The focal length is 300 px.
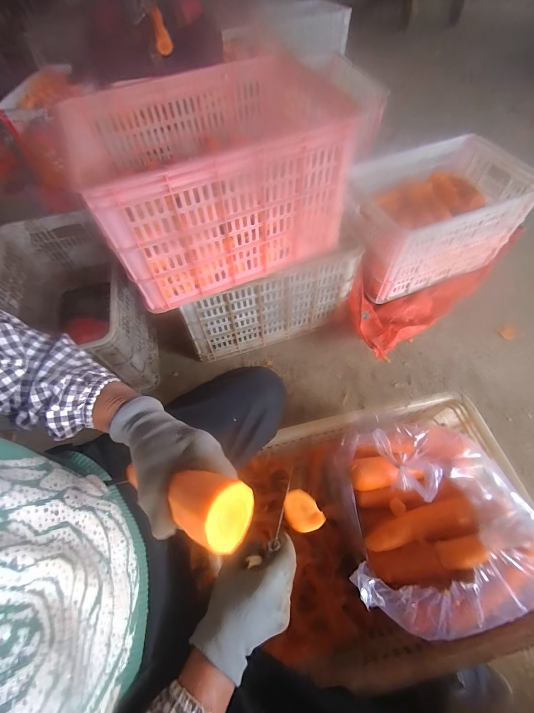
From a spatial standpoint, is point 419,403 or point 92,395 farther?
point 419,403

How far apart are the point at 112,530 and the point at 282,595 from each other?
18.6 centimetres

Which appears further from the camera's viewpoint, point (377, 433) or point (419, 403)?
point (419, 403)

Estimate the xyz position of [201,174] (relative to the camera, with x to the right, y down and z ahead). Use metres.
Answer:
(-0.101, -0.280, 0.455)

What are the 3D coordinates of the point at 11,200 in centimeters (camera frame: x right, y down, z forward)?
(-109.0, -66.2, 126.1)

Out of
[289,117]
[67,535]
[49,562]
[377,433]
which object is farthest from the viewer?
[289,117]

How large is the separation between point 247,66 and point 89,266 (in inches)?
27.72

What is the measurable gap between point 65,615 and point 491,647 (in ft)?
1.656

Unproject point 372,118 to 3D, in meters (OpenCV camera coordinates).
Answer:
(0.407, -0.912, 1.137)

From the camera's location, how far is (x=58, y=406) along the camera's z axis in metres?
0.279

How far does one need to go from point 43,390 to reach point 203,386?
22.9 centimetres

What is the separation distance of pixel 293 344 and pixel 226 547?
0.778m

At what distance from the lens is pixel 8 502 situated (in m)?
0.199

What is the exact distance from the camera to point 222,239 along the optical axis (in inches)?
22.19

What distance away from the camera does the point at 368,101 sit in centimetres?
110.4

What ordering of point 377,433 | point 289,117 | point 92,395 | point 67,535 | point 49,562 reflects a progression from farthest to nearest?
1. point 289,117
2. point 377,433
3. point 92,395
4. point 67,535
5. point 49,562

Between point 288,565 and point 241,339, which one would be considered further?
point 241,339

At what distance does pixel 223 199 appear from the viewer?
508mm

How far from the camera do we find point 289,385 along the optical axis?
0.851 meters

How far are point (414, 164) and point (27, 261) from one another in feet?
4.092

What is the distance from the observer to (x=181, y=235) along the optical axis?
1.696 feet

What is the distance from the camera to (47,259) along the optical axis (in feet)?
2.902

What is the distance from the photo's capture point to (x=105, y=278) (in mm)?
997
